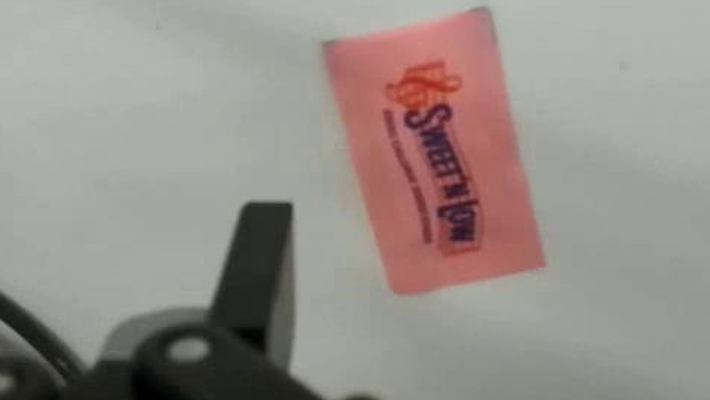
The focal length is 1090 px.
> Looking at the pink packet @ (419, 86), how wide is it (cm)? Round it. Just the number.
4
> depth of the pink packet @ (419, 86)
Measure in cm. Round it. Just the number.
24
